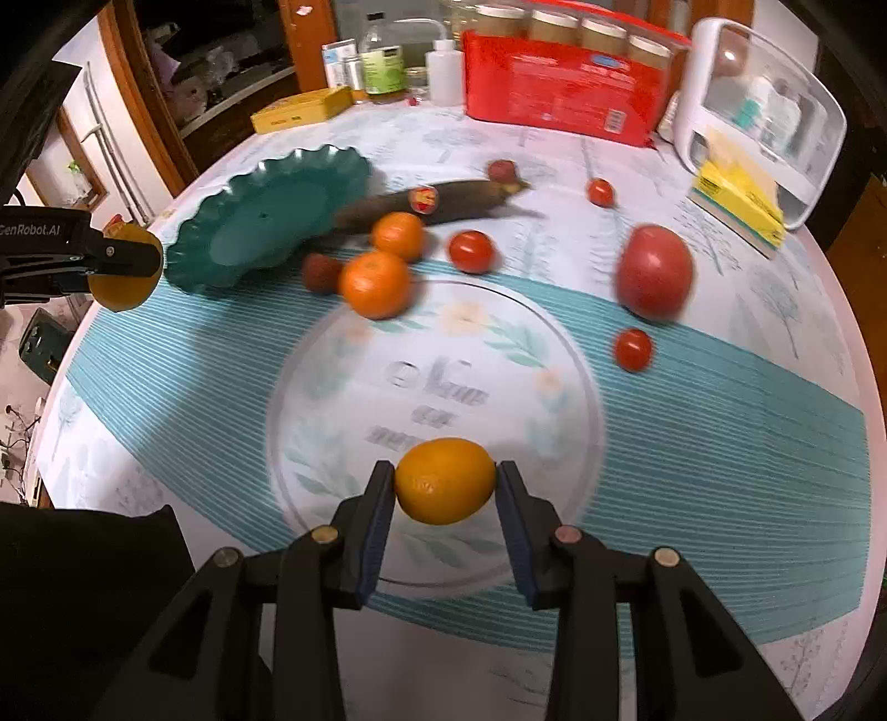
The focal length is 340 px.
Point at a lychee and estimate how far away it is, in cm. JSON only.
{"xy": [321, 272], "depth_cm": 21.6}
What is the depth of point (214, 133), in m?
0.865
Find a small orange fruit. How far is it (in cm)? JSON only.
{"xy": [444, 479], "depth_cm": 10.5}
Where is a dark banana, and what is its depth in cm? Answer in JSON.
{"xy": [444, 203], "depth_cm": 24.4}
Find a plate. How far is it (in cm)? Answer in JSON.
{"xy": [266, 222], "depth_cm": 28.5}
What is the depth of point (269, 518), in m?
0.166
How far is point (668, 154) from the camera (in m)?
0.360
